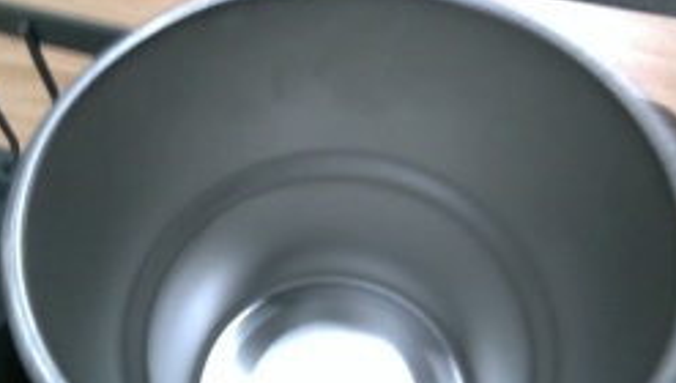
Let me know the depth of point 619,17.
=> 296 mm.
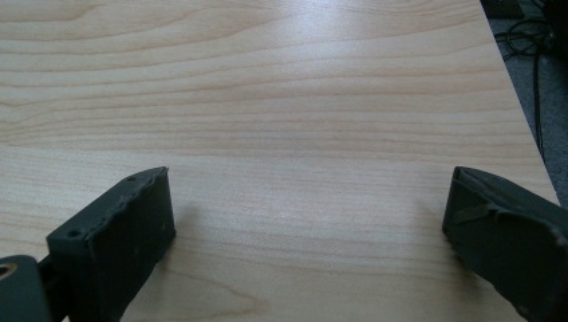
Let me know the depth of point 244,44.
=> 135 mm.
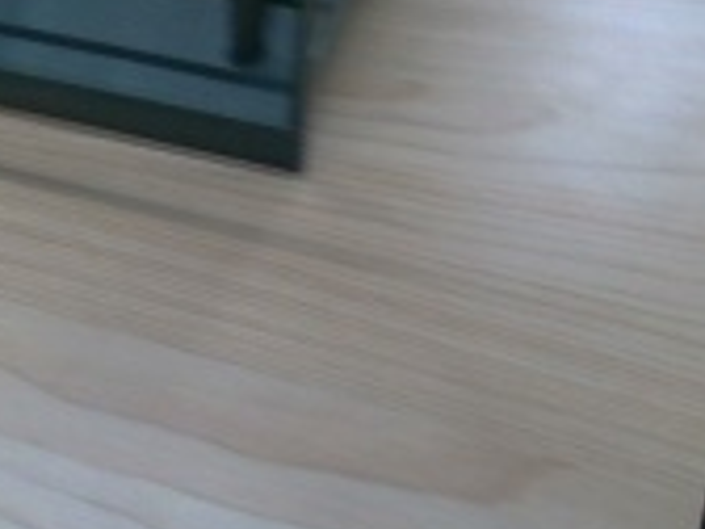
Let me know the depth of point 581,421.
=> 185 mm.
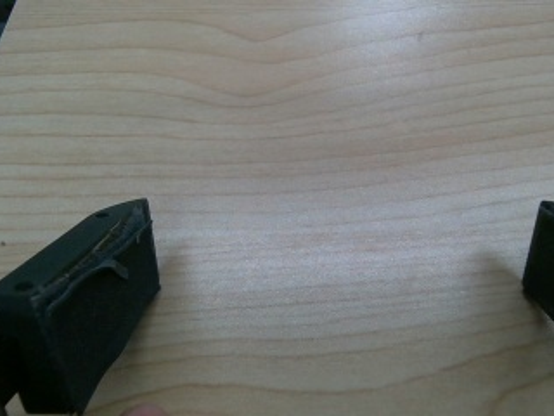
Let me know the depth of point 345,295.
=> 95 mm.
